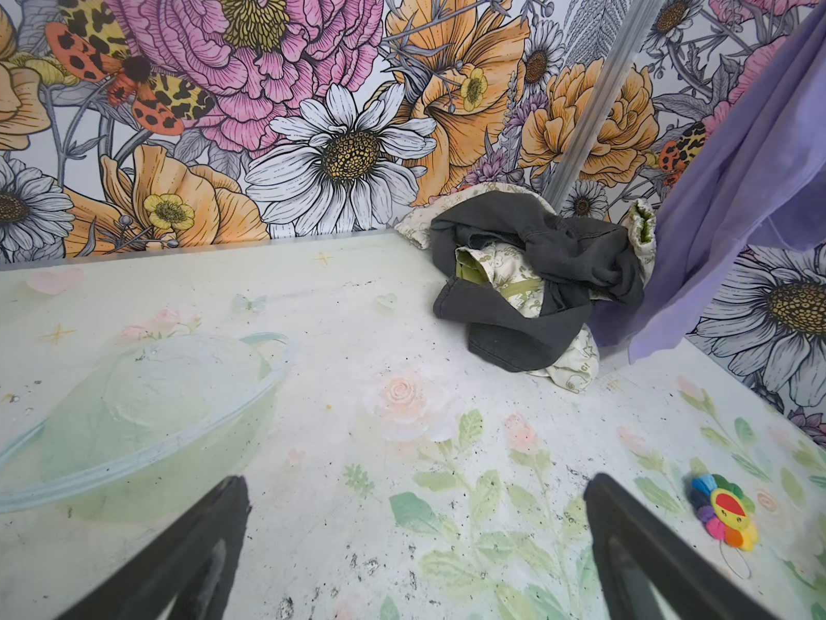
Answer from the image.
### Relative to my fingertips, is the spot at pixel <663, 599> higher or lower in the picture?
lower

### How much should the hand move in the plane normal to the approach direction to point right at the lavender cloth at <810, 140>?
right: 34.5 cm / up: 6.7 cm

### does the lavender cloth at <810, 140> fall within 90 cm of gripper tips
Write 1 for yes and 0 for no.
1

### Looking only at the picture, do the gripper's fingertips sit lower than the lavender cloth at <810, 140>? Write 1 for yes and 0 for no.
1

